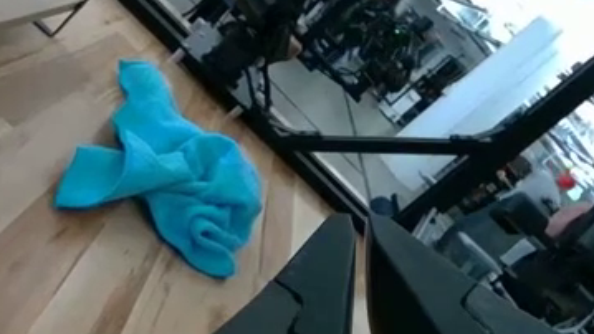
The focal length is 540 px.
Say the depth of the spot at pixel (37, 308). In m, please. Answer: That's 0.284 m.
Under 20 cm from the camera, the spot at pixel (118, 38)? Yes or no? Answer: no
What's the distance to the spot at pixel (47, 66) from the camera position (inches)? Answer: It's 17.8 in away.
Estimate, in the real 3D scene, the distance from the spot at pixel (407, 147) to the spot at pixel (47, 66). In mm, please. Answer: About 499 mm.
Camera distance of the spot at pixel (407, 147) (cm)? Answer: Approximately 78.0 cm.
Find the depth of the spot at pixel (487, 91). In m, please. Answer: About 4.023 m.
